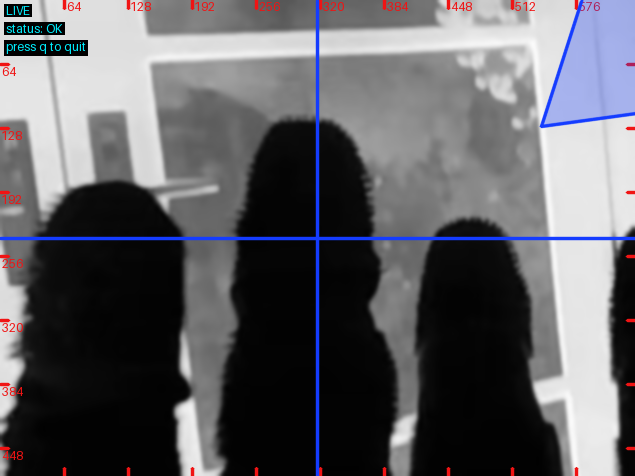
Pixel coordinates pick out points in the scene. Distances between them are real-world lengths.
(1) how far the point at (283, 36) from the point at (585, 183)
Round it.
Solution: Straight-line distance, the point at (283, 36) to the point at (585, 183): 20 centimeters.
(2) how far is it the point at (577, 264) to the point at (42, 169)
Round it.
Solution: Measured point to point, the point at (577, 264) and the point at (42, 169) are 29 centimeters apart.
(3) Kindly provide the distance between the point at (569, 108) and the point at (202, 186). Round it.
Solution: In the real scene, the point at (569, 108) and the point at (202, 186) are separated by 22 centimeters, point to point.
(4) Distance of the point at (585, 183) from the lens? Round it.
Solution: The depth of the point at (585, 183) is 48 centimeters.
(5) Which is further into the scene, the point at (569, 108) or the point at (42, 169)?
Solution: Seen from the camera, of the point at (569, 108) and the point at (42, 169) the further one is the point at (569, 108).
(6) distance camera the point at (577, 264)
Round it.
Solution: The point at (577, 264) sits 48 centimeters from the camera.
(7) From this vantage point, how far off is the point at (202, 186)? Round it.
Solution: From the viewpoint of this photo, the point at (202, 186) is 41 centimeters away.
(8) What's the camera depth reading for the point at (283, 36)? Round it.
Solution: Seen from the camera, the point at (283, 36) lies at a depth of 42 centimeters.
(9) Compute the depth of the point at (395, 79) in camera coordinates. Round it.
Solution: The distance between the lens and the point at (395, 79) is 44 centimeters.
